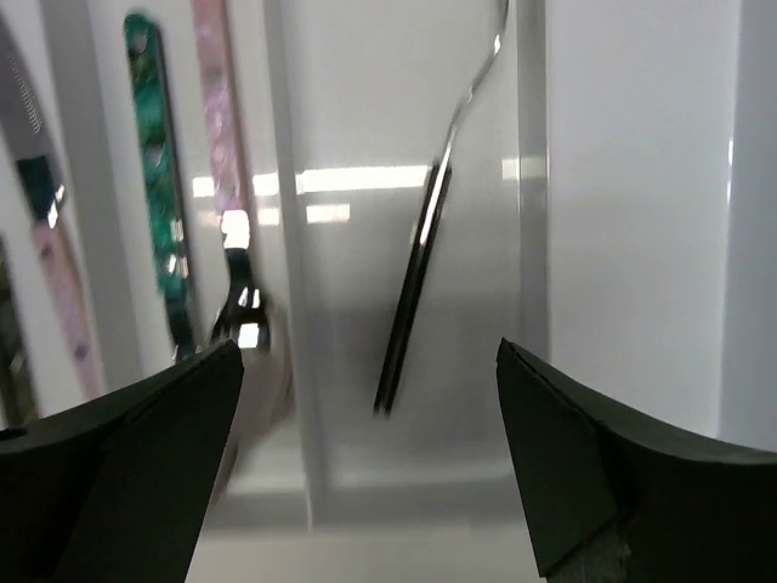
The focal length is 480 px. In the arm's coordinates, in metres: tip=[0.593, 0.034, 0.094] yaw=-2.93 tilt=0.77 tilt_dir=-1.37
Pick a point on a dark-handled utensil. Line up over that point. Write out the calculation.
Dark-handled utensil: at (413, 292)
Going straight down, the gripper lands at: (373, 316)
Offset right in the picture ≈ 0.018 m
Offset up in the picture ≈ 0.012 m
Picture right, in the arm's axes = (cos(yaw), sin(yaw)) = (cos(-2.93), sin(-2.93)) = (-0.978, -0.210)
Picture up, in the arm's axes = (-sin(yaw), cos(yaw)) = (0.210, -0.978)
Move = offset right * picture right + offset up * picture up = 0.018 * (-0.978, -0.210) + 0.012 * (0.210, -0.978) = (-0.015, -0.016) m
Goal = tip + move = (0.593, 0.034) + (-0.015, -0.016) = (0.578, 0.018) m
Length of the move = sqrt((-0.015)^2 + (-0.016)^2) = 0.022 m
Lined up before moving (within 0.02 m)? 0.022 >= 0.02, so no
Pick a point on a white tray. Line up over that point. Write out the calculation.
White tray: at (285, 182)
Going straight down, the gripper lands at: (373, 316)
Offset right in the picture ≈ -0.039 m
Offset up in the picture ≈ 0.058 m
Picture right, in the arm's axes = (cos(yaw), sin(yaw)) = (cos(-2.93), sin(-2.93)) = (-0.978, -0.210)
Picture up, in the arm's axes = (-sin(yaw), cos(yaw)) = (0.210, -0.978)
Move = offset right * picture right + offset up * picture up = -0.039 * (-0.978, -0.210) + 0.058 * (0.210, -0.978) = (0.050, -0.049) m
Goal = tip + move = (0.593, 0.034) + (0.050, -0.049) = (0.643, -0.015) m
Length of the move = sqrt(0.050^2 + (-0.049)^2) = 0.070 m
Lined up before moving (within 0.02 m)? 0.070 >= 0.02, so no
